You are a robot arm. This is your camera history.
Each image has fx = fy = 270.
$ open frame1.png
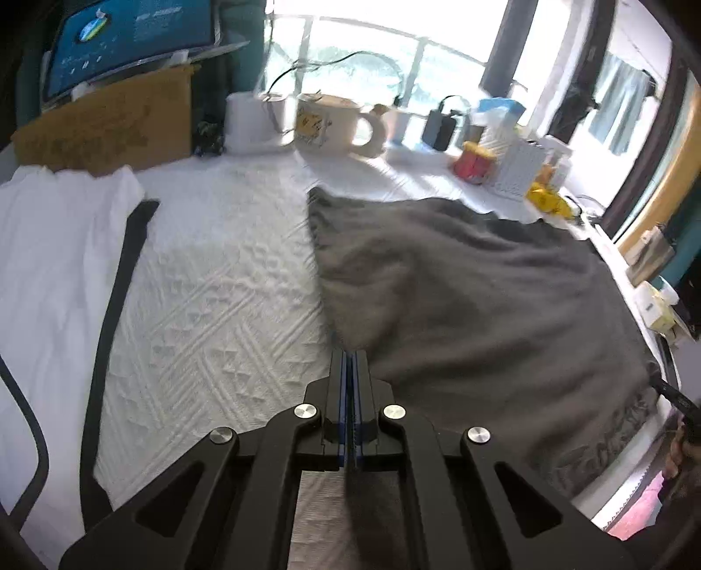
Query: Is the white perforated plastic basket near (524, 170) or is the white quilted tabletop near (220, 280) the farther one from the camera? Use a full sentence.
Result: Of the white perforated plastic basket near (524, 170) and the white quilted tabletop near (220, 280), the one farther from the camera is the white perforated plastic basket.
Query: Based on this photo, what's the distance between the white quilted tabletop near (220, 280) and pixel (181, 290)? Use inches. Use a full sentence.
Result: In the real scene, the white quilted tabletop near (220, 280) and pixel (181, 290) are separated by 1.2 in, point to point.
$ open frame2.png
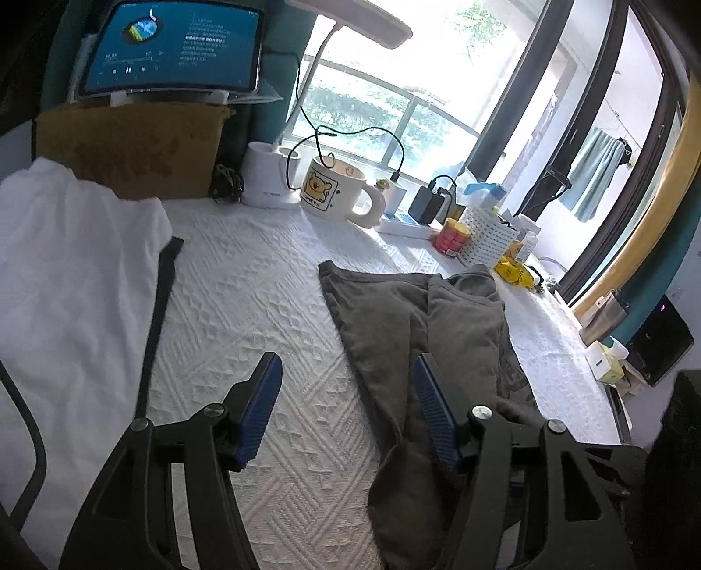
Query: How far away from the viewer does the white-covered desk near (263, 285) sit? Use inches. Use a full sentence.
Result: By my estimate, the white-covered desk near (263, 285) is 10.4 in from the camera.
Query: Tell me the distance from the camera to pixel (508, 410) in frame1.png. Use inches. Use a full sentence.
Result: The range from the camera to pixel (508, 410) in frame1.png is 5.9 in.
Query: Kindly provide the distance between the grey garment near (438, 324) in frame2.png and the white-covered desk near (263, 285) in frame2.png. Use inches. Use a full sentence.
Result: The distance from the grey garment near (438, 324) in frame2.png to the white-covered desk near (263, 285) in frame2.png is 7.4 in.
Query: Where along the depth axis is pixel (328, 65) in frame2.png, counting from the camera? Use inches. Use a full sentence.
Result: Along the camera's viewing axis, pixel (328, 65) in frame2.png is 52.2 in out.
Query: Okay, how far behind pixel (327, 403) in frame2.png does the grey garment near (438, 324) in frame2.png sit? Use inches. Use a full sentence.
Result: Behind pixel (327, 403) in frame2.png, at a greater camera distance, sits the grey garment near (438, 324) in frame2.png, by 3.1 in.
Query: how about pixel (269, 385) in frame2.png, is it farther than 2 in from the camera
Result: Yep.
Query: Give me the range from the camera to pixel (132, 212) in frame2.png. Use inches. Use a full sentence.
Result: Pixel (132, 212) in frame2.png lies at roughly 7.7 in from the camera.
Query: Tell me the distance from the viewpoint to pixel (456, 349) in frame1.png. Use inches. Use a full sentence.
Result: The distance from the camera to pixel (456, 349) in frame1.png comes out to 6.8 in.
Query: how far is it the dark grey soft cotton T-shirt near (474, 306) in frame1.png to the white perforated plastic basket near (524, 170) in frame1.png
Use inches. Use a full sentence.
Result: The vector from the dark grey soft cotton T-shirt near (474, 306) in frame1.png to the white perforated plastic basket near (524, 170) in frame1.png has a length of 13.5 in.
